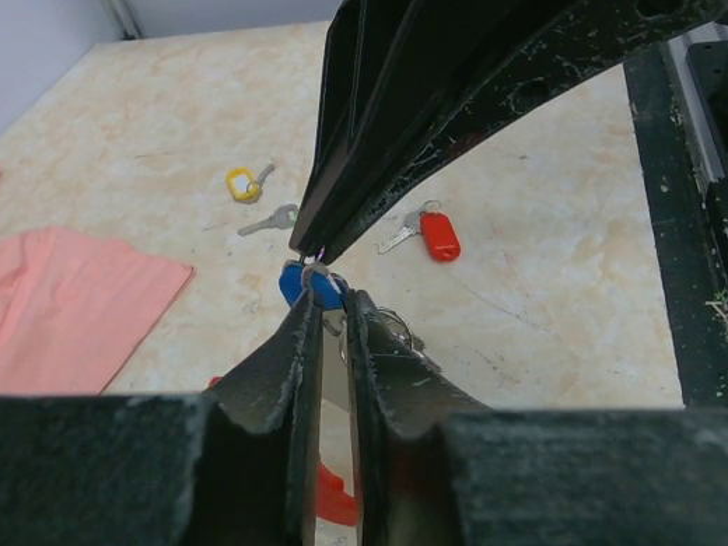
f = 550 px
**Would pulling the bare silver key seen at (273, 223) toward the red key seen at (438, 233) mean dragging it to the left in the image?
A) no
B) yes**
A

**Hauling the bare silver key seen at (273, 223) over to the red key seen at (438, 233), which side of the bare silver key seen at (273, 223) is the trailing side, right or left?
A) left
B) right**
A

